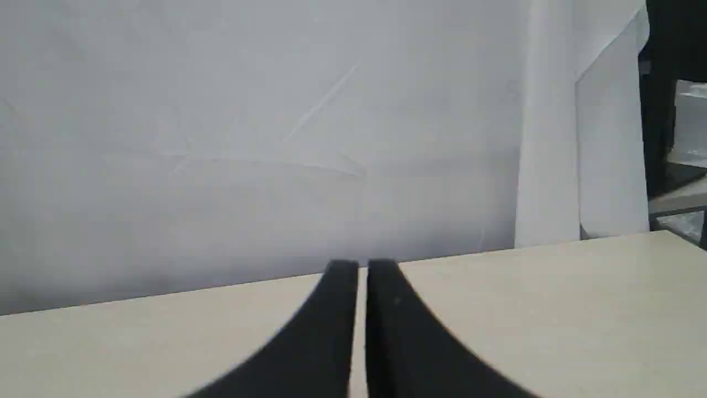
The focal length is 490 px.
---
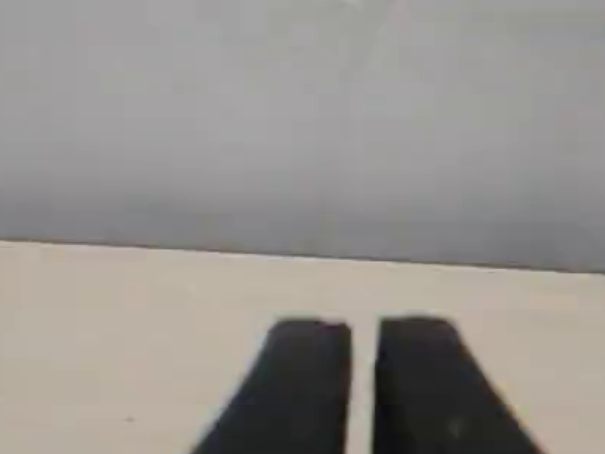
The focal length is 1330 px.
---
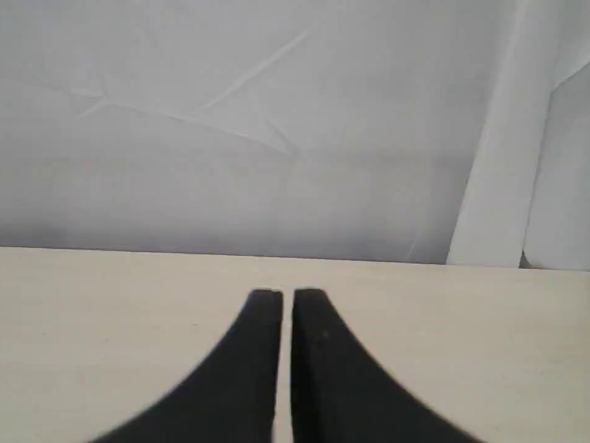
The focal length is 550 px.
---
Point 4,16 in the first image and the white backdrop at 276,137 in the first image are 36.3cm apart.
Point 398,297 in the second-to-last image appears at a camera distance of 66.6cm.
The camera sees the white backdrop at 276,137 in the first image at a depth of 67.0cm.
